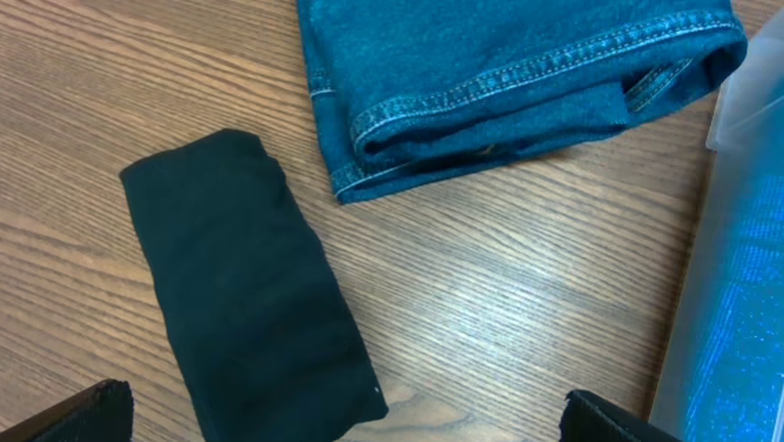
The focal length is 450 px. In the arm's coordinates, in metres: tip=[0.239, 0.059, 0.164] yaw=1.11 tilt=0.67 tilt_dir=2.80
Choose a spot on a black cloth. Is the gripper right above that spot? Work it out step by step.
Black cloth: at (266, 342)
Spot straight below the gripper: (367, 369)
Error right in the image: about -0.055 m
Error up in the image: about 0.014 m
Image right, in the arm's axes = (cos(yaw), sin(yaw)) = (cos(1.11), sin(1.11)) = (0.445, 0.896)
Image up, in the arm's axes = (-sin(yaw), cos(yaw)) = (-0.896, 0.445)
Move = error right * image right + error up * image up = -0.055 * (0.445, 0.896) + 0.014 * (-0.896, 0.445) = (-0.037, -0.043) m
Target = tip + move = (0.239, 0.059) + (-0.037, -0.043) = (0.202, 0.016) m
Distance to move = sqrt((-0.037)^2 + (-0.043)^2) = 0.057 m
Lined up (within 0.02 m)? 0.057 >= 0.02, so no
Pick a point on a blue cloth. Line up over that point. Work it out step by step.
Blue cloth: at (464, 84)
Spot straight below the gripper: (367, 369)
Error right in the image: about 0.048 m
Error up in the image: about 0.137 m
Image right, in the arm's axes = (cos(yaw), sin(yaw)) = (cos(1.11), sin(1.11)) = (0.445, 0.896)
Image up, in the arm's axes = (-sin(yaw), cos(yaw)) = (-0.896, 0.445)
Move = error right * image right + error up * image up = 0.048 * (0.445, 0.896) + 0.137 * (-0.896, 0.445) = (-0.101, 0.104) m
Target = tip + move = (0.239, 0.059) + (-0.101, 0.104) = (0.138, 0.163) m
Distance to move = sqrt((-0.101)^2 + 0.104^2) = 0.145 m
Lined up already (within 0.02 m)? 0.145 >= 0.02, so no
